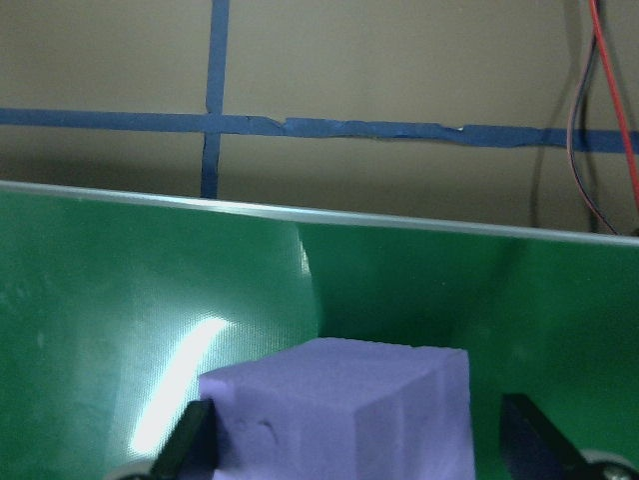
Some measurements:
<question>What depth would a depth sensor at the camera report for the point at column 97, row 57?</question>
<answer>10.3 inches.</answer>
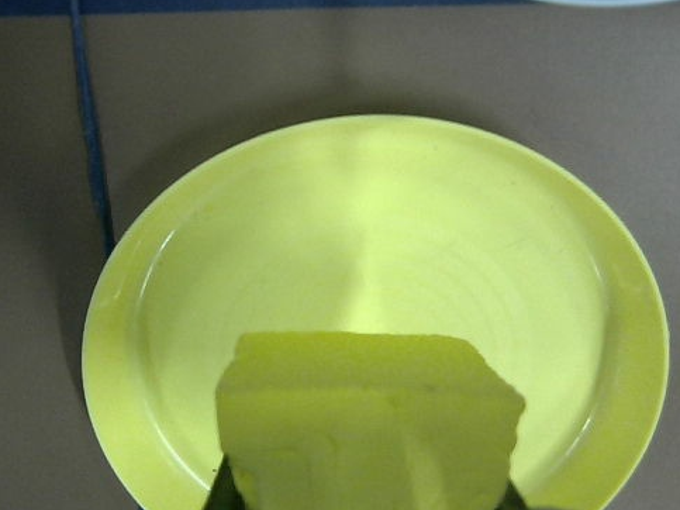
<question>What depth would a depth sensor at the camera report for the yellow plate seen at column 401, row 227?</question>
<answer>9.3 inches.</answer>
